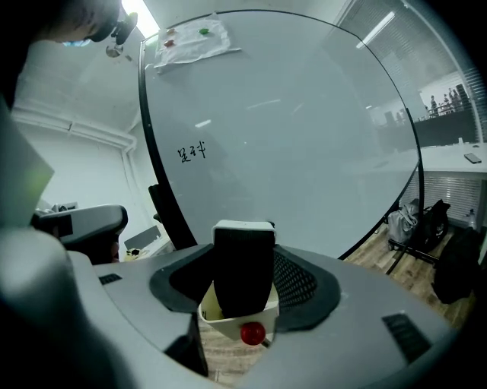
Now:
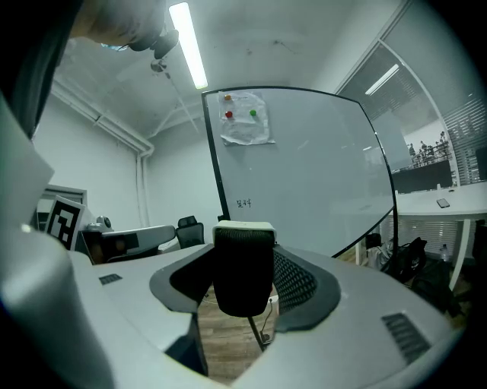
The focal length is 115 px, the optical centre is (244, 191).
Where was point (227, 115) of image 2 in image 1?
[166, 44]
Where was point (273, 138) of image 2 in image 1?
[239, 47]
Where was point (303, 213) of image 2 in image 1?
[321, 159]
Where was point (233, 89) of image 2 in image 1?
[181, 23]
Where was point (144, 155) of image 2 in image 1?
[129, 150]
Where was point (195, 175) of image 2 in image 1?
hidden
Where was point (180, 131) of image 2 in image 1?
hidden
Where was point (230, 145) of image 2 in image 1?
[166, 71]
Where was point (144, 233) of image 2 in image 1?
moved
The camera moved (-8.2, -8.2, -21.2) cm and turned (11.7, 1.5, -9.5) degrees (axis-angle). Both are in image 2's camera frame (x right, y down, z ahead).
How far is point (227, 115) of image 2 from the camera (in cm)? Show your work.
Same point in image 1: (166, 44)
Lens distortion: too large to triangulate
Depth ≈ 42.5 cm
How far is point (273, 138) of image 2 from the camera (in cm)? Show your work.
Same point in image 1: (239, 47)
Lens distortion: too large to triangulate
Depth ≈ 43.3 cm
